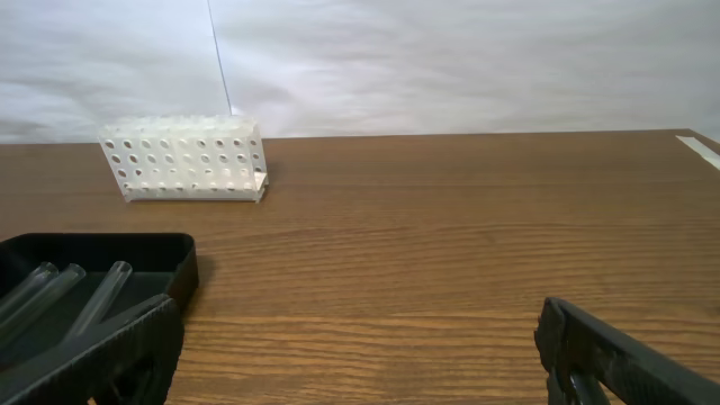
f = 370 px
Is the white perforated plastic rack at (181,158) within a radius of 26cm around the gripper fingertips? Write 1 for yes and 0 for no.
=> 0
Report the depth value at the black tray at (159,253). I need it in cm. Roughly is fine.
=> Around 34cm.
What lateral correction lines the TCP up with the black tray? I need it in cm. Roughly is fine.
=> 19cm to the left.
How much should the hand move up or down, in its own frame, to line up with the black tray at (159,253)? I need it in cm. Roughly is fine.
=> 13cm down.
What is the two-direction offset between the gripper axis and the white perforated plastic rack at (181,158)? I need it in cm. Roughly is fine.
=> 22cm to the left and 9cm down.
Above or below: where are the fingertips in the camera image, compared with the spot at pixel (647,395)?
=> Above.
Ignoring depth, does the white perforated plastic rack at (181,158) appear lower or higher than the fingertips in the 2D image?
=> Higher.
